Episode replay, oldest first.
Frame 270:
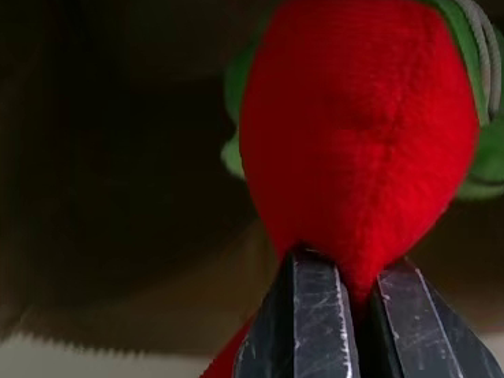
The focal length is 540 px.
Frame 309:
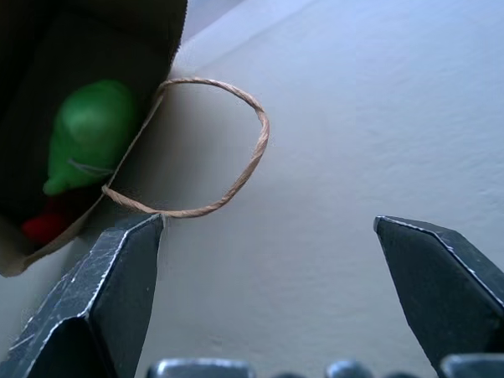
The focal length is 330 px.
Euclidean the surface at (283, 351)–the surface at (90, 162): 0.177 m
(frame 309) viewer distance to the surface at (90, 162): 0.228 m
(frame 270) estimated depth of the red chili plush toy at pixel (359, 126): 0.081 m
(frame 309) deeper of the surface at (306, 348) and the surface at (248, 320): the surface at (248, 320)
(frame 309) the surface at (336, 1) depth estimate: 0.224 m
